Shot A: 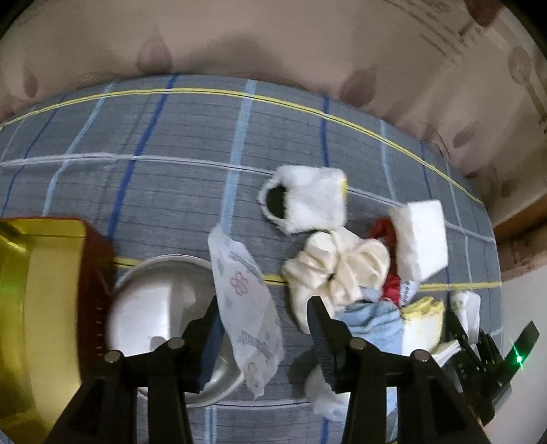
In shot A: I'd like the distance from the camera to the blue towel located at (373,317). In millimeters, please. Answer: About 156 mm.
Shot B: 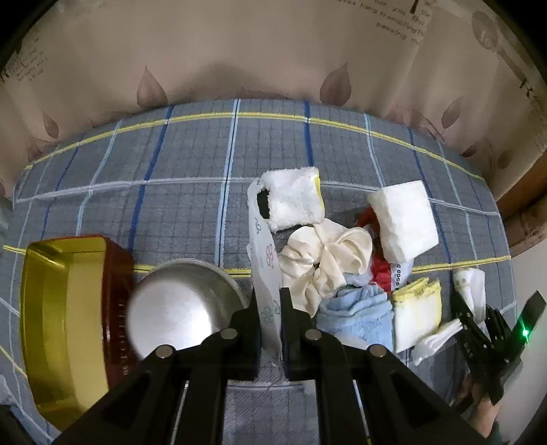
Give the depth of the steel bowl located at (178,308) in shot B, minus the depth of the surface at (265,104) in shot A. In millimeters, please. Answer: -111 mm.
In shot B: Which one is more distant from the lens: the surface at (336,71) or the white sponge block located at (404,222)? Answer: The surface at (336,71).
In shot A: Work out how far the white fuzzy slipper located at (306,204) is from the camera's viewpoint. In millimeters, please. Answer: About 183 mm.
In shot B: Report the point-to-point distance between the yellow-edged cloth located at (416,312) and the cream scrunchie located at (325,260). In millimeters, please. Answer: About 116 mm.
